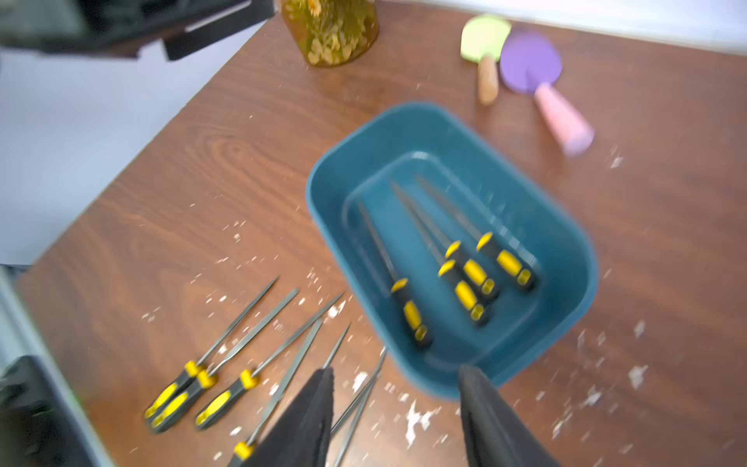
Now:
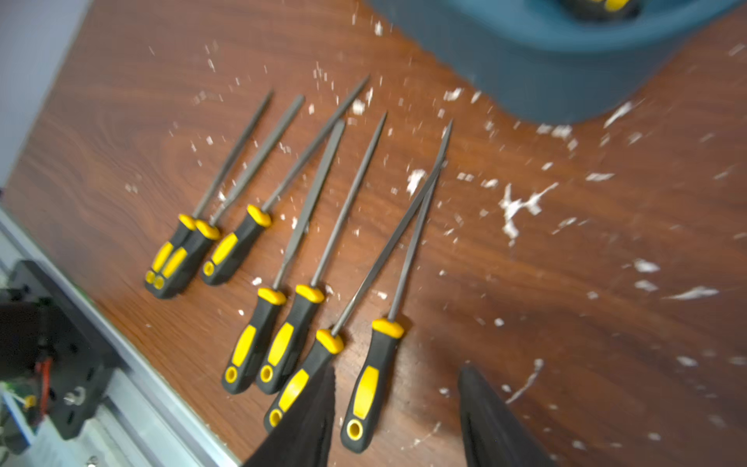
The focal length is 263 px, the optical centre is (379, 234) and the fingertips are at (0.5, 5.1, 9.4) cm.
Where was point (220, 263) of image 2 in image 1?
[212, 414]
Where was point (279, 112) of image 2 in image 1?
[279, 295]
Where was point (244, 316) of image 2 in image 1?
[219, 460]
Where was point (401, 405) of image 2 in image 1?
out of view
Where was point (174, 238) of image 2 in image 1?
[177, 380]
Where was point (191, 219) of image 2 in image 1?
[195, 366]
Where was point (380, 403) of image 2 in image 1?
out of view
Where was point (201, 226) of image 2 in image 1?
[202, 376]
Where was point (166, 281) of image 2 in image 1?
[164, 420]
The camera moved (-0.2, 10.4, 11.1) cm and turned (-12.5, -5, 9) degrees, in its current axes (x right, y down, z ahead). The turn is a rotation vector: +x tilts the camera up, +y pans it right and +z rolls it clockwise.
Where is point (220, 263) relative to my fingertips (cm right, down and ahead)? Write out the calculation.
Match in image 1: (212, 414)
Lens distortion: small, but non-square pixels can throw off triangulation
Estimated depth ≈ 18.6 cm
Right of the camera ≈ -11.4 cm
Down from the camera ≈ 2.0 cm
From the fingertips = (right, down, depth) - fingertips = (-11.4, 2.0, 18.6) - (0.5, 5.1, 9.4) = (-11.9, -3.1, 9.2) cm
Between the fingers? no
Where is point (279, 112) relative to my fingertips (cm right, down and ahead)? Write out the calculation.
Match in image 1: (279, 295)
Lens distortion: small, but non-square pixels can throw off triangulation
Estimated depth ≈ 21.0 cm
Right of the camera ≈ -8.0 cm
Down from the camera ≈ -9.1 cm
From the fingertips = (right, down, depth) - fingertips = (-8.0, -9.1, 21.0) - (0.5, 5.1, 9.4) = (-8.5, -14.2, 11.6) cm
Between the fingers? no
